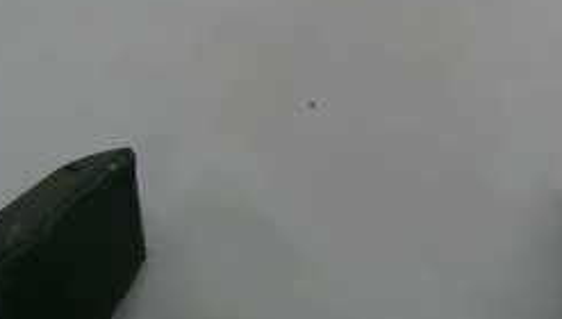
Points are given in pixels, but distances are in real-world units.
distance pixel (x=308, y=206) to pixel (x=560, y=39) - 0.074 m
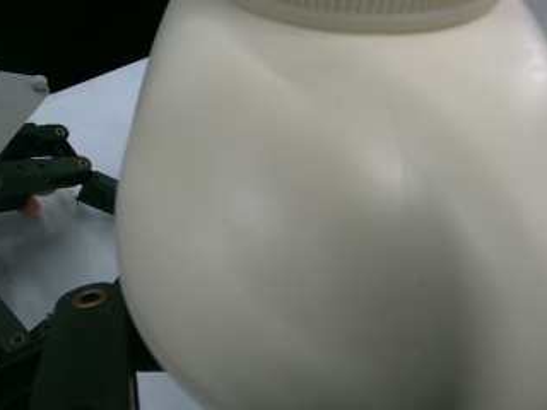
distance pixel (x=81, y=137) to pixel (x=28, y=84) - 0.153 m
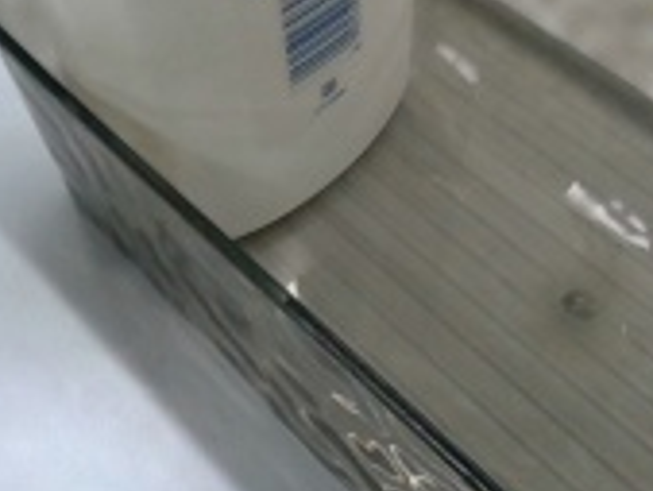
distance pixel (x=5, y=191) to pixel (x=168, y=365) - 0.077 m
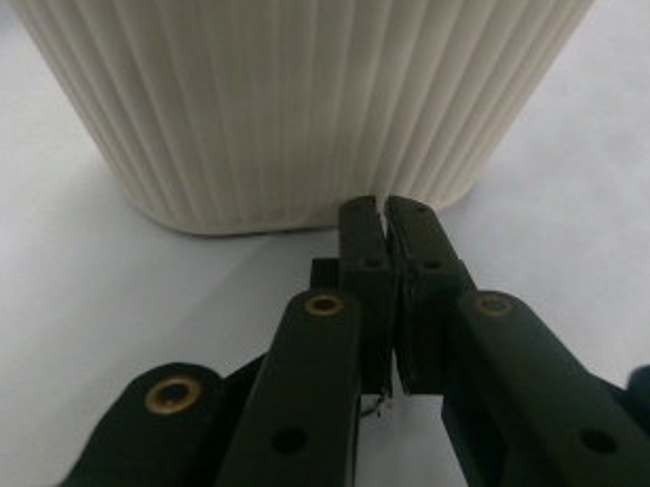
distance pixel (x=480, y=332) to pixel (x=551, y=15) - 0.050 m
